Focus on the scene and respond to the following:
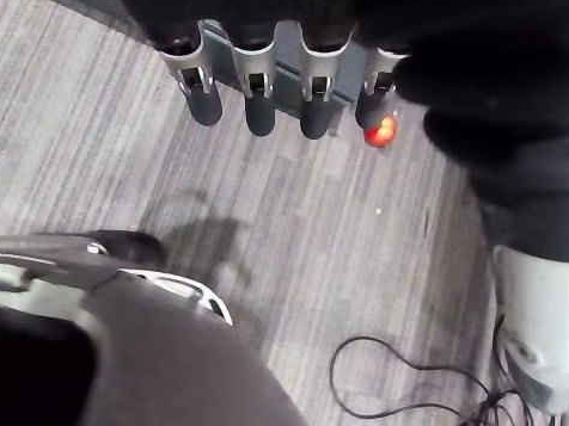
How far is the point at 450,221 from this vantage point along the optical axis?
0.740 metres

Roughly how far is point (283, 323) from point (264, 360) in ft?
0.222

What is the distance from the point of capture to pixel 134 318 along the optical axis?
147 mm

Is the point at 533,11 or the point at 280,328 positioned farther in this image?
the point at 280,328

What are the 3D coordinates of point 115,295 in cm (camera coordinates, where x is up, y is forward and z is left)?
(-3.6, 16.1, 7.3)

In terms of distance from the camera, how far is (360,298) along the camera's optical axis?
0.669 m

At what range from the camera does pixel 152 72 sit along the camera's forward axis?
1.928 feet

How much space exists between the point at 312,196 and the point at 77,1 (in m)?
0.471

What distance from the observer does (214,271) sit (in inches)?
23.51

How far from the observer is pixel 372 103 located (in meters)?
0.152

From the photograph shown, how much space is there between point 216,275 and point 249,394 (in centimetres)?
48.6

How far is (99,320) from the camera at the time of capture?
0.459ft

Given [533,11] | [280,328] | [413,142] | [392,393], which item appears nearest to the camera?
[533,11]

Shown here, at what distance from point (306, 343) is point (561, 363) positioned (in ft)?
1.915

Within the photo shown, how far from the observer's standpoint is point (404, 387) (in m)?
0.684

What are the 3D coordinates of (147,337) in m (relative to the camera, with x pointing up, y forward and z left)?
(-0.046, 0.136, 0.050)

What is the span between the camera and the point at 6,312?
5.67 inches

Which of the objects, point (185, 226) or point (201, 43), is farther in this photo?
point (185, 226)

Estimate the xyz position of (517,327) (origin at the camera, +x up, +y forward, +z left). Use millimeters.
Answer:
(-27, 85, -56)

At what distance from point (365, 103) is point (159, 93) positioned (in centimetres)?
51.3

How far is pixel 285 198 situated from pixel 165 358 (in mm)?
523

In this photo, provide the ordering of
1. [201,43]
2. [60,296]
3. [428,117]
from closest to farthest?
[428,117]
[201,43]
[60,296]
